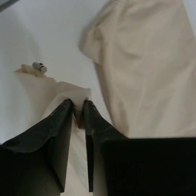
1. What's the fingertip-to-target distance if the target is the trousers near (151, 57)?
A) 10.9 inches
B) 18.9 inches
A) 10.9 inches
